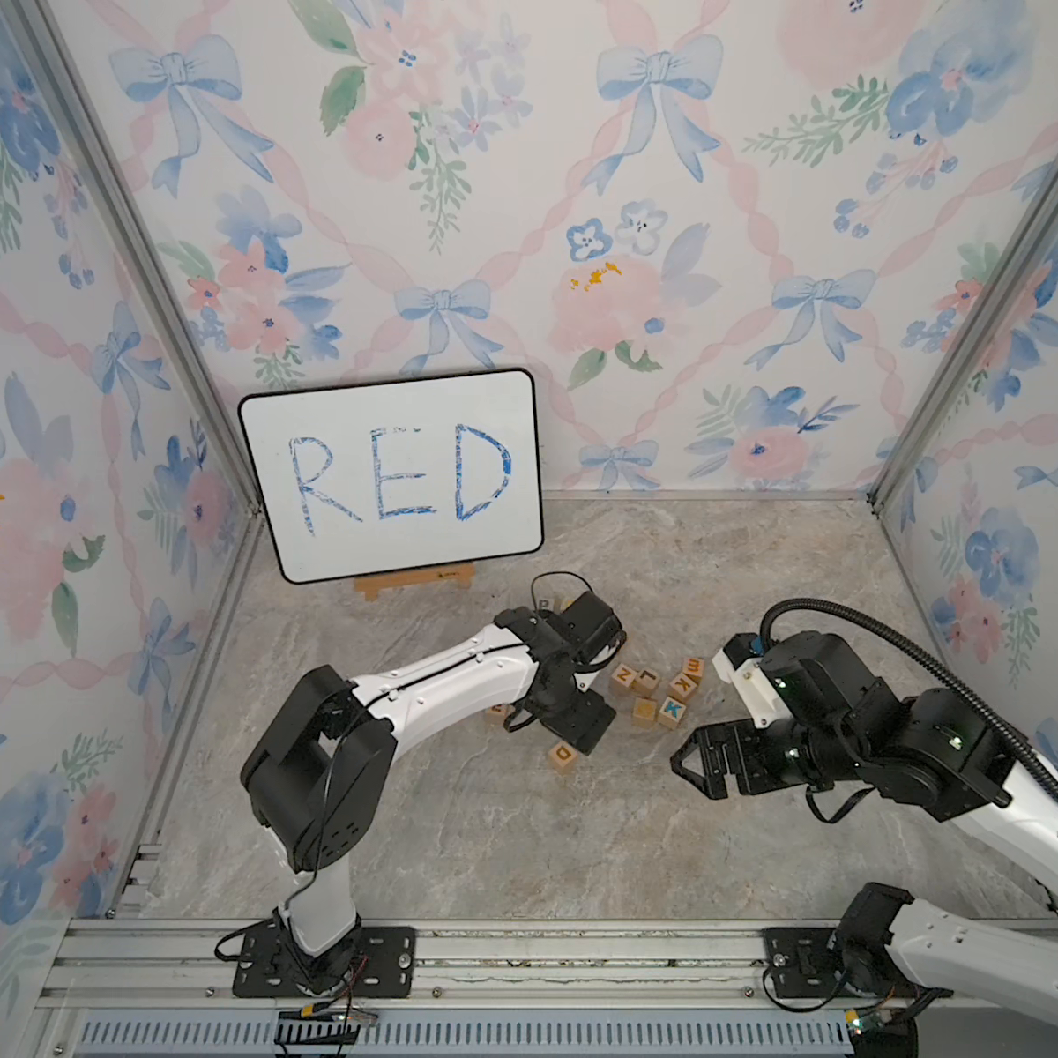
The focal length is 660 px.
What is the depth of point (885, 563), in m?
1.144
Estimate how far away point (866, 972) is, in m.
0.655
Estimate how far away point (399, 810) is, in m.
0.873
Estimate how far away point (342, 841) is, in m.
0.488
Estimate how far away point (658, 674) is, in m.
0.973
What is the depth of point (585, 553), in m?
1.156
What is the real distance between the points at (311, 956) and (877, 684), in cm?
56.7
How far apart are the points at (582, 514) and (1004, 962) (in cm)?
84.0
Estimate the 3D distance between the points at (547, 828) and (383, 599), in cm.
45.5
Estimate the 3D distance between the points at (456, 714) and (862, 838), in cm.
62.2
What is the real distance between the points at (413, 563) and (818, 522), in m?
0.733
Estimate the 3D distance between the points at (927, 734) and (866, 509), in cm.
87.5
